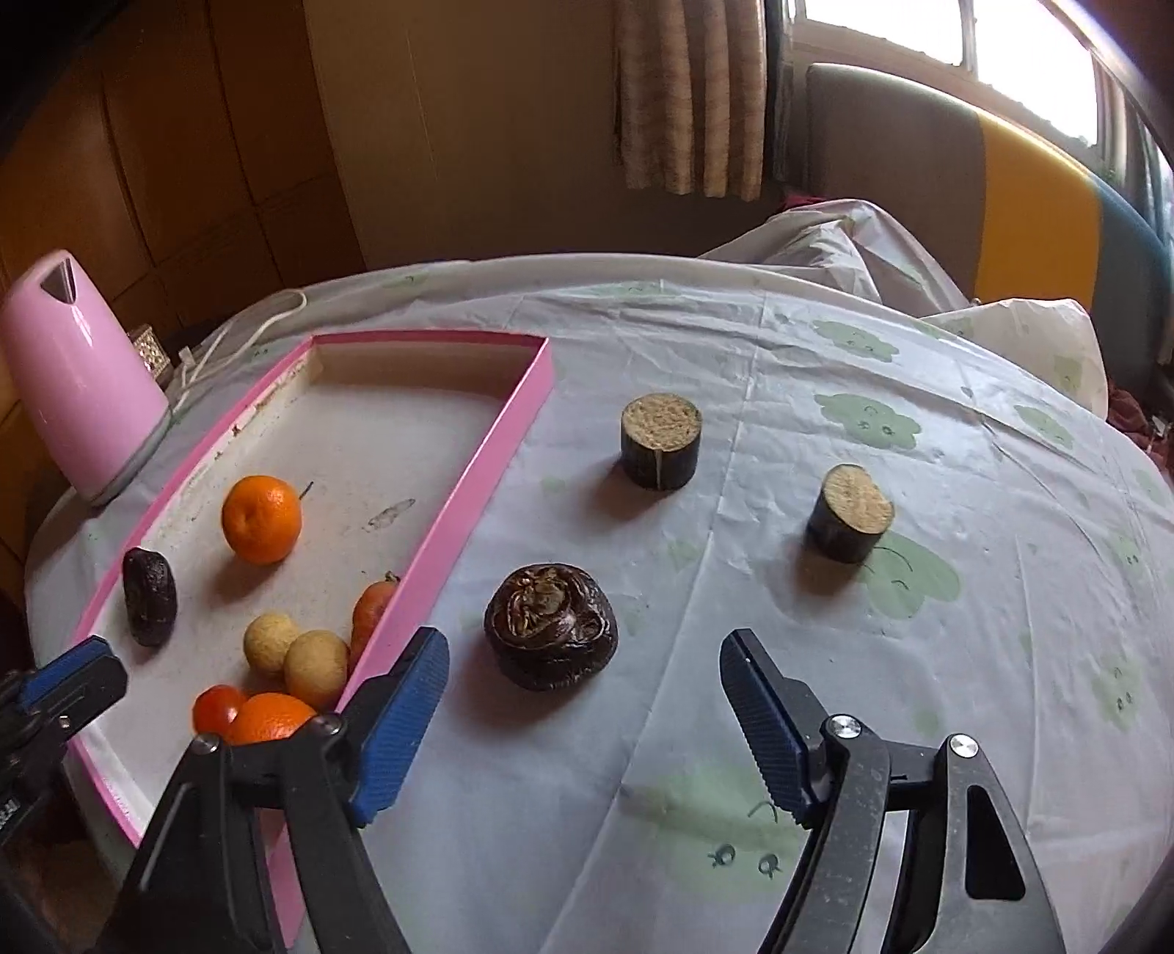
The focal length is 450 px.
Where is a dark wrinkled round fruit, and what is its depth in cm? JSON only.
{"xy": [552, 634], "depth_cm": 12.2}
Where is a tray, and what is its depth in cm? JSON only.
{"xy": [405, 428], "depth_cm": 22.9}
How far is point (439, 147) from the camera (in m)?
0.972
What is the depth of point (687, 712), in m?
0.132
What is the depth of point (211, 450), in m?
0.204
